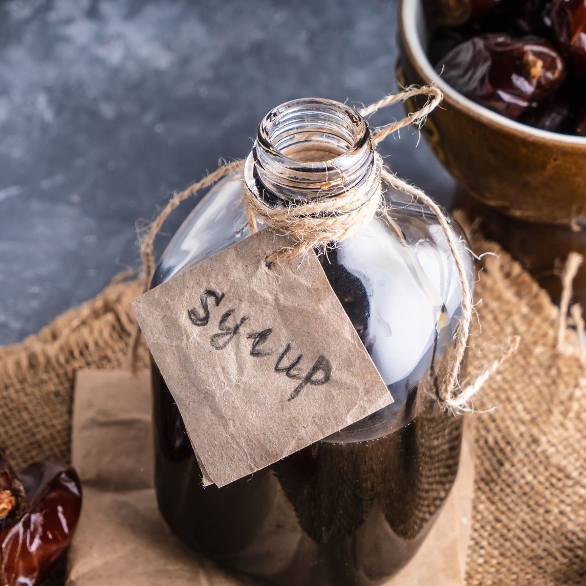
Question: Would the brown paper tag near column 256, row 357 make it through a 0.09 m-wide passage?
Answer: Yes

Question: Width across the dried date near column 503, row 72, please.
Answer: It measures about 2.1 cm.

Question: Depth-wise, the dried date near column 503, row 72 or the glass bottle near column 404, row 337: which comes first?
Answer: the glass bottle

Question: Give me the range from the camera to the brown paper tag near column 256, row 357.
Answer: The brown paper tag near column 256, row 357 sits about 31.4 cm away.

